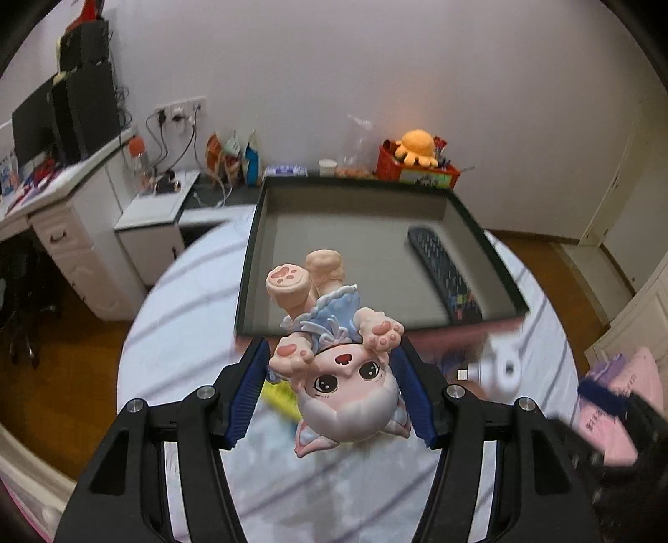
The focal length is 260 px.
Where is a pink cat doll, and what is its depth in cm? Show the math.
Pixel: (332, 359)
Endpoints: (269, 361), (400, 336)
Apparent size = √((400 - 269)² + (361 - 336)²) = 133 px
Actual size ≈ 5.4 cm
Distance from the camera = focal length × actual size / apparent size = 260 × 5.4 / 133 = 10.6 cm
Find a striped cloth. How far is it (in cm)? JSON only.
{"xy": [367, 490], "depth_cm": 14.5}
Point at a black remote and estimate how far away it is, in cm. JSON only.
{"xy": [453, 291], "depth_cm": 27.5}
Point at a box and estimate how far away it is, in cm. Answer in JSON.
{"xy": [388, 168], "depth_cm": 101.6}
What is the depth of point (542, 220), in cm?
163.0
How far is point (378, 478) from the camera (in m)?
0.153
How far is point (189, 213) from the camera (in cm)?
85.7
